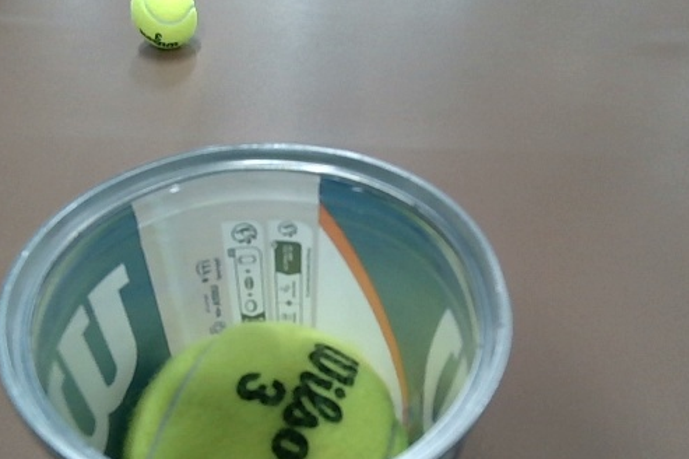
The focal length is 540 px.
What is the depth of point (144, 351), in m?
0.149
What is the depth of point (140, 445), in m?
0.139
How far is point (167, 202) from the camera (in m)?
0.137
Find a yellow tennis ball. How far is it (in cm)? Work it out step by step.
Location: (164, 10)
Opposite edges: (130, 12), (196, 12)
Span in pixels = 196 - 130 = 66 px
True span ~ 6.6 cm
Distance = focal length * true span / span in pixels = 540 * 6.6 / 66 = 54.0 cm
